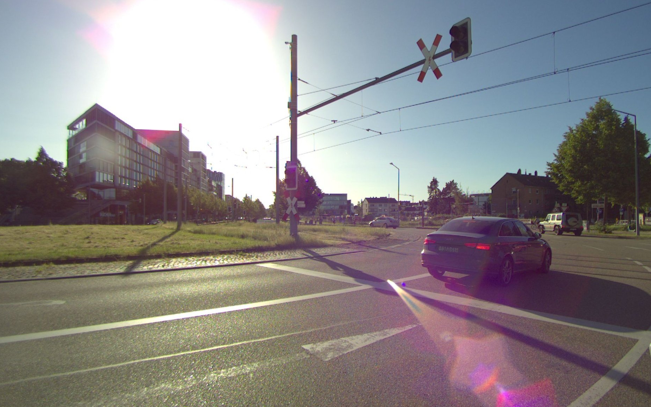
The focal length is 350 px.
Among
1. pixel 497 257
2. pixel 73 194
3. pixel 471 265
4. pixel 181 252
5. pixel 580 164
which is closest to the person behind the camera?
pixel 471 265

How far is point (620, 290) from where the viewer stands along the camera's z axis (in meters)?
6.47

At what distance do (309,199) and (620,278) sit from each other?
235ft

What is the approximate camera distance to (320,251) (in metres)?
11.8

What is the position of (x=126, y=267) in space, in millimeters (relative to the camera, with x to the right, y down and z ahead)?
(-4835, 1501, 8500)

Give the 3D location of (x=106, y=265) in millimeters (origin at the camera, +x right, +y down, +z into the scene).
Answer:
(-5470, 1487, 8733)

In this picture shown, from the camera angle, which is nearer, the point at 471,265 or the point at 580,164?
the point at 471,265

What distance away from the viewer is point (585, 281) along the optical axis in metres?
7.29

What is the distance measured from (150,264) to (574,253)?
13.9m

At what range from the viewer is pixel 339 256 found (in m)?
11.0

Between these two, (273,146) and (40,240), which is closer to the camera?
(40,240)

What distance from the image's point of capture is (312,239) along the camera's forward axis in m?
14.6

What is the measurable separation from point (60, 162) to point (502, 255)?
2755 inches

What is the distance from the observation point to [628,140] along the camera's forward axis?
30786mm

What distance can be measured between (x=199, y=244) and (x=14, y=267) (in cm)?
468

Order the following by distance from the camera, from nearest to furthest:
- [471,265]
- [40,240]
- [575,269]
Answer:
[471,265], [575,269], [40,240]

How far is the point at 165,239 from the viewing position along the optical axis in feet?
46.0

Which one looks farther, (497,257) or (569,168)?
(569,168)

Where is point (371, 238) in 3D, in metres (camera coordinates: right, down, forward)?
(2.38, 1.73, 17.77)

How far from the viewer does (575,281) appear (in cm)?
738

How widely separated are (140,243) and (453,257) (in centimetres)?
1093

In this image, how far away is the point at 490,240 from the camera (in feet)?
22.4

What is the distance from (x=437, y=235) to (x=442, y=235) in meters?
0.16
